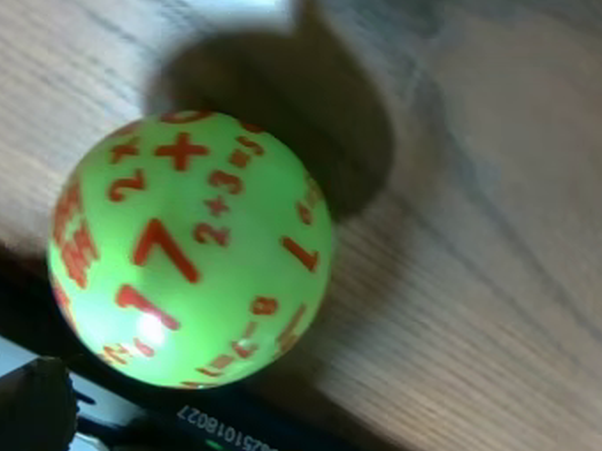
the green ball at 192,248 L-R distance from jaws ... left: 0.028 metres
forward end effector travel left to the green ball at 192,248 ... 0.027 metres
